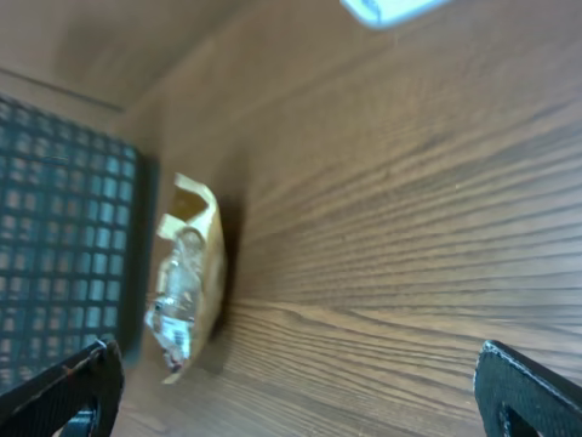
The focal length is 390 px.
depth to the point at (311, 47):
38.6 cm
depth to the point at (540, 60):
22.2 cm
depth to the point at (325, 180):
34.2 cm
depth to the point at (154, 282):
58.8 cm
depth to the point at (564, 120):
20.9 cm
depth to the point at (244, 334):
39.9 cm
